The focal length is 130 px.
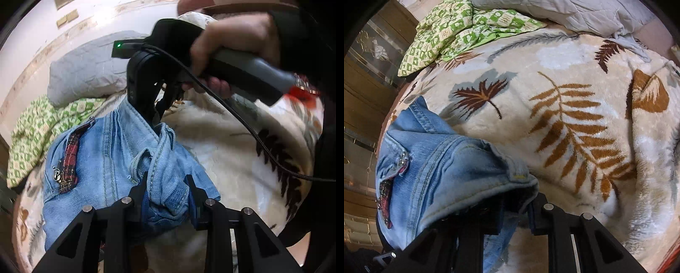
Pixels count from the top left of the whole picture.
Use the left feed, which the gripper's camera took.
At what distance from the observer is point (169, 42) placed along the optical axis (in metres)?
0.08

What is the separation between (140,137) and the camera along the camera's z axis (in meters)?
0.12

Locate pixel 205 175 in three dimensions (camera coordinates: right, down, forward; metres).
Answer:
(0.038, 0.031, 0.123)

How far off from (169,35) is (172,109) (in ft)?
0.62

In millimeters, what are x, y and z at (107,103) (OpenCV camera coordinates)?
(-241, -166, 460)

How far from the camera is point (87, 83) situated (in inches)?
15.93

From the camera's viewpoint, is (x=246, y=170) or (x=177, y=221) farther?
(x=246, y=170)

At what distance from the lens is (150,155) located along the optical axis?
0.11m

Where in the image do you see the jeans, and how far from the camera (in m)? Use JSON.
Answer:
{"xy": [101, 147], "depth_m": 0.135}

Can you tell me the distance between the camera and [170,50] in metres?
0.08

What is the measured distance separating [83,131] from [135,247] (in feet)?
0.53

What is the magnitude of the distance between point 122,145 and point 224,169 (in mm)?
118

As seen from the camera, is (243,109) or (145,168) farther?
(243,109)

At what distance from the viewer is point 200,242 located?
95 mm

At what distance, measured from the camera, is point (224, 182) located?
0.13m

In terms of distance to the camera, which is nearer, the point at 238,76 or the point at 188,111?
the point at 238,76

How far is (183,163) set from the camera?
12.1cm
